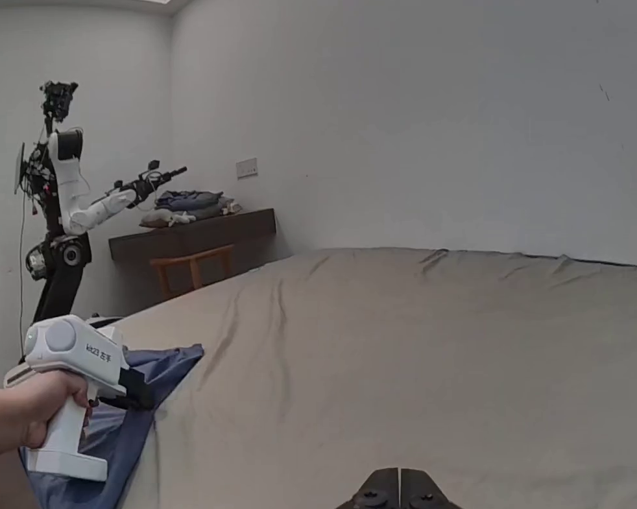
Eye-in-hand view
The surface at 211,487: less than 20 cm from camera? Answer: no
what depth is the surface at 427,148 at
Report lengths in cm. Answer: 144.6 cm
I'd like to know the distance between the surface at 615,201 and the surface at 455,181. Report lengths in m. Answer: 0.633 m
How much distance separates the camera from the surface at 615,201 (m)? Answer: 1.022 m
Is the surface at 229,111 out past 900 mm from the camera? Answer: yes
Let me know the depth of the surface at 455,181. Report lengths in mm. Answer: 1398 mm
